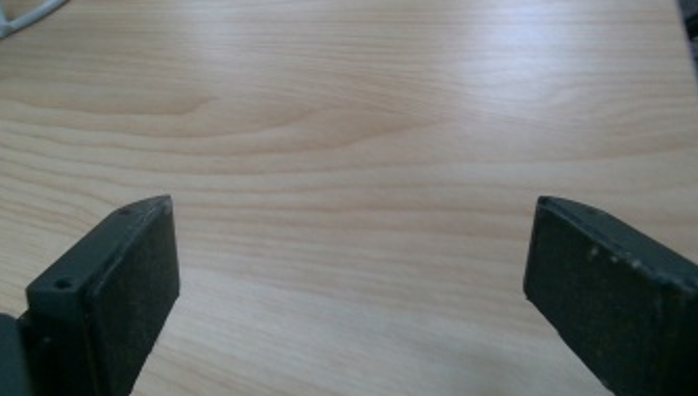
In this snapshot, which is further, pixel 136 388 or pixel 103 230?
pixel 136 388

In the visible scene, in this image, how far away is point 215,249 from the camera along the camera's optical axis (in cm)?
15.7

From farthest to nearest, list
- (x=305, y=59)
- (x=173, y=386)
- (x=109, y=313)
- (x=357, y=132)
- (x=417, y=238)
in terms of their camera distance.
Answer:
(x=305, y=59), (x=357, y=132), (x=417, y=238), (x=173, y=386), (x=109, y=313)

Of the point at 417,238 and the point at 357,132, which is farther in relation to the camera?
the point at 357,132

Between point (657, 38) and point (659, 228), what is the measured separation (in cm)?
9.8

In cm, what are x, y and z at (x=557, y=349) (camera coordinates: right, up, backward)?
(5.7, -4.2, -12.8)

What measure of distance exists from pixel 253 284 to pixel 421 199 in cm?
6.5

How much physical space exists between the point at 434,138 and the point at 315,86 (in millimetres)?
61

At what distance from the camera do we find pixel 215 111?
0.201 m

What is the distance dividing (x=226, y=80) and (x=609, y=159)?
0.537 feet

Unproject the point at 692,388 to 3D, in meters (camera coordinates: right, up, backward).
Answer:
(0.050, -0.028, -0.070)

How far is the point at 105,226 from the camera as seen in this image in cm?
8.2

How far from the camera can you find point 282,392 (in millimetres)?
127

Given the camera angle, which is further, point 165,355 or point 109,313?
point 165,355

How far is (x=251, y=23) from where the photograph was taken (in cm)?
24.1

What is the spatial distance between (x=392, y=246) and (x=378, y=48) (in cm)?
10.8

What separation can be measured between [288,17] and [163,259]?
0.186 m

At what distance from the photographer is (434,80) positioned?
0.649 ft

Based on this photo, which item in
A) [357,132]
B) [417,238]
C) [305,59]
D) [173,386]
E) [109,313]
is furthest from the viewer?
[305,59]

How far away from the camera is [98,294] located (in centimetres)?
6.4

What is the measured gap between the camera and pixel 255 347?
0.135m

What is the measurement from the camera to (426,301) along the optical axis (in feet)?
0.457

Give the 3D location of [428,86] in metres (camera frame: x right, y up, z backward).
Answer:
(0.033, 0.048, -0.196)
